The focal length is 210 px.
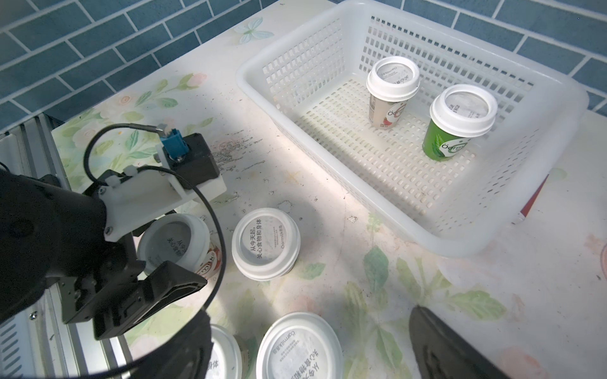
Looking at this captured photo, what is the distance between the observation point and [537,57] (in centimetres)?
37.6

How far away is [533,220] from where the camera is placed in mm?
277

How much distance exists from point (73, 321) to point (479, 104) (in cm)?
45.5

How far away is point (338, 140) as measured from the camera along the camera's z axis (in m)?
0.358

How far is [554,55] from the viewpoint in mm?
360

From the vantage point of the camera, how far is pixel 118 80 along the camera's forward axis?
52.5 centimetres

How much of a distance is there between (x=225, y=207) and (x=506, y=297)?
14.70 inches

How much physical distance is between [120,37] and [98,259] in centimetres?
56.5

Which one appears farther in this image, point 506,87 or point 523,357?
point 506,87

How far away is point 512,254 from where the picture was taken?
26.1 cm

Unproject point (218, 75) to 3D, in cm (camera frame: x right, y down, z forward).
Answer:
(-19.6, -25.1, 47.8)

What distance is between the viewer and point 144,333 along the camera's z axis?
0.261m

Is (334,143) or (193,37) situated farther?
(193,37)

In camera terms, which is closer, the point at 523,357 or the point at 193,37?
the point at 523,357

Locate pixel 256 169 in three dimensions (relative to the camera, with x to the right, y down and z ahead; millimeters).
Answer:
(-82, -40, 353)

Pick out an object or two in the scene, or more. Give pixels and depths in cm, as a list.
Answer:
- red-printed cup (177, 242): 23.3 cm

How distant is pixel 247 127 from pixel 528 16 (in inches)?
20.16

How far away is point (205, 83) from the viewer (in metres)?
0.470
